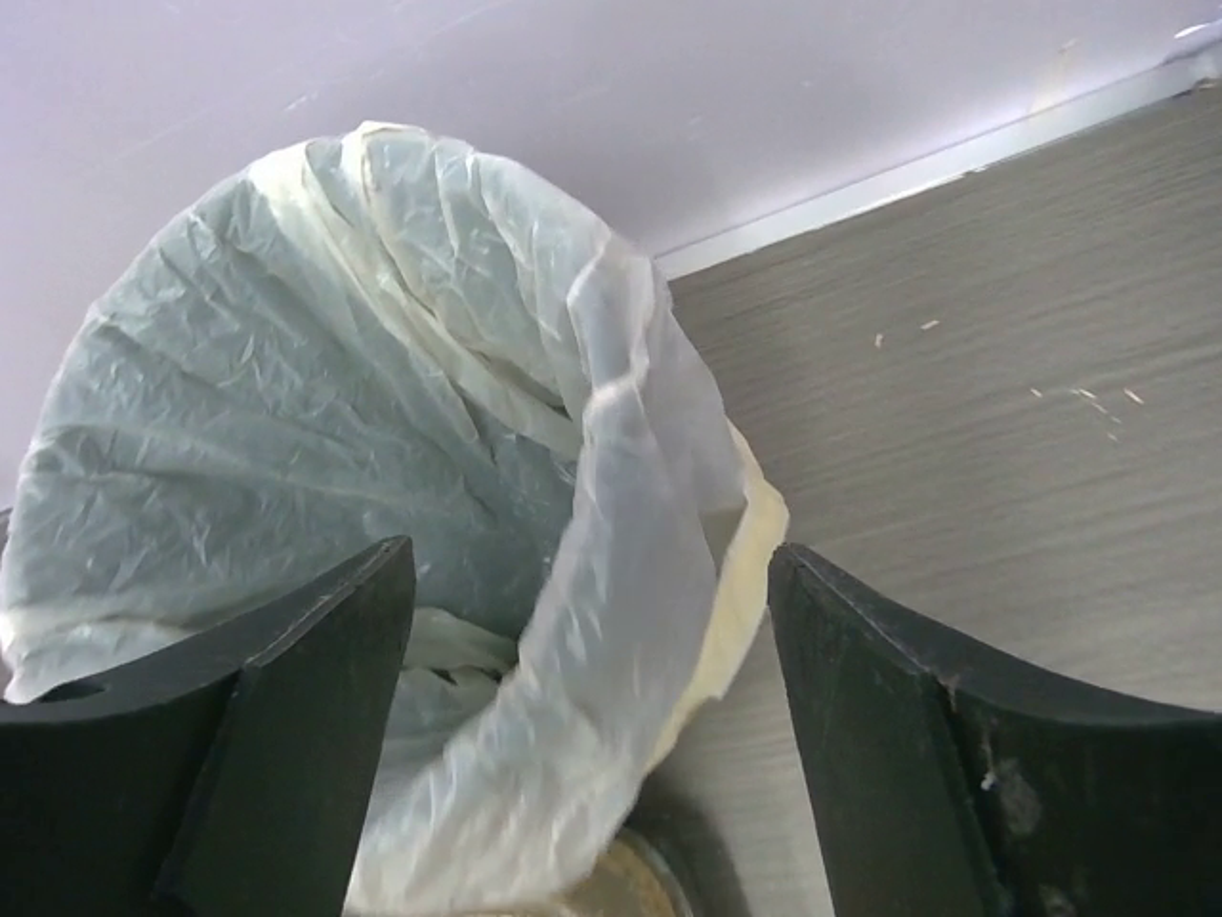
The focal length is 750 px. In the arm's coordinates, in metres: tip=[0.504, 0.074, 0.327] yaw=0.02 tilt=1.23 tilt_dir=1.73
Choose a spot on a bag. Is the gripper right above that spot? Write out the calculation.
Bag: pixel (384, 339)
Spot straight below the gripper: (794, 666)
Offset right in the image ~ -0.133 m
Offset up in the image ~ 0.124 m
Image right, in the arm's axes = (cos(yaw), sin(yaw)) = (cos(0.02), sin(0.02)) = (1.000, 0.020)
Image up, in the arm's axes = (-sin(yaw), cos(yaw)) = (-0.020, 1.000)
Move = offset right * image right + offset up * image up = -0.133 * (1.000, 0.020) + 0.124 * (-0.020, 1.000) = (-0.135, 0.121) m
New position = tip + move = (0.504, 0.074) + (-0.135, 0.121) = (0.369, 0.195) m
Distance to move = sqrt((-0.135)**2 + 0.121**2) = 0.181 m
Lined up (within 0.02 m)? 0.181 >= 0.02, so no
